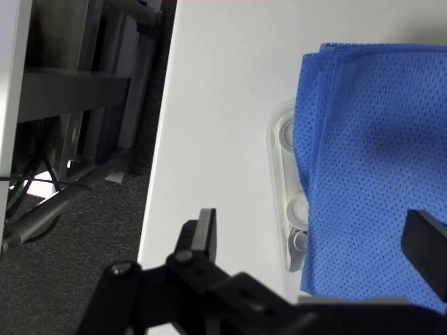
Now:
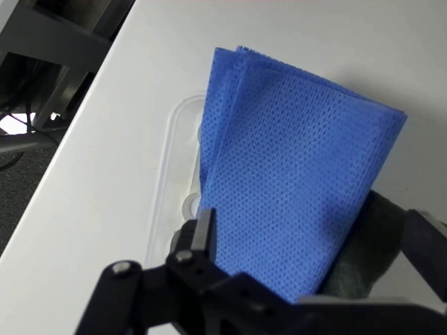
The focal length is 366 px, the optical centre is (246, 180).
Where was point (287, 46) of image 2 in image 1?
[335, 20]
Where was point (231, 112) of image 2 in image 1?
[328, 111]
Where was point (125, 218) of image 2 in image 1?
[231, 243]
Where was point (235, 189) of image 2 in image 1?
[346, 181]
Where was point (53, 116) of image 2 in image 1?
[68, 163]
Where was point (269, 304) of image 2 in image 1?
on the gripper
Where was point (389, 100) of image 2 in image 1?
out of view
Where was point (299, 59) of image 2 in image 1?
[351, 29]
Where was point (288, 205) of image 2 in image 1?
[414, 180]
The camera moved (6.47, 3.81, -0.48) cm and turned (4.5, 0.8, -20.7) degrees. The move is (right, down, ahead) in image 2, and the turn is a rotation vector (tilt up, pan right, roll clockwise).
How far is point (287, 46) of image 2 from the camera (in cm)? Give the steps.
Match in image 1: (335, 20)
Lens distortion: small
With the camera's turn undone = (335, 20) rotated by (-4.5, -0.8, 20.7) degrees = (372, 92)
Parallax in x = 372 - 287 = 85 px
Pixels from centre = 372 - 246 = 126 px
Depth = (focal length * move right - pixels from centre * move ahead) / parallax = (366 * 6.47 - 126 * (-0.48)) / 85 = (2368.02 - (-60.48)) / 85 = 2428.5 / 85 = 28.6 cm
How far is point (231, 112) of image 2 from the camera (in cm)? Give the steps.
Match in image 1: (328, 111)
Lens distortion: small
With the camera's turn undone = (328, 111) rotated by (-4.5, -0.8, 20.7) degrees = (336, 172)
Parallax in x = 336 - 231 = 105 px
Pixels from centre = 336 - 246 = 90 px
Depth = (focal length * move right - pixels from centre * move ahead) / parallax = (366 * 6.47 - 90 * (-0.48)) / 105 = (2368.02 - (-43.2)) / 105 = 2411.22 / 105 = 23.0 cm
